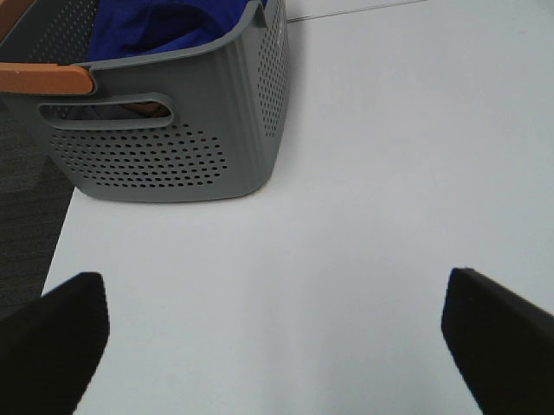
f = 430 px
the depth at point <73, 319> (inches)?

4.0 in.

Say which is more distant from the camera: the grey perforated basket at <174, 147> or point <19, 268>.

Point <19, 268>.

Give the pixel coordinates of a royal-blue towel.

<160, 24>

what is distance of point <93, 403> to the camera
Answer in inches.

13.9 in.

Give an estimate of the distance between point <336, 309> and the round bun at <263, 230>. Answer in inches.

No round bun in this image.

Give a pixel on the orange handle, and its distance along the optical axis in inches.

<48, 79>, 13.1 in

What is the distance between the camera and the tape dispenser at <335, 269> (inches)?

No tape dispenser in view.

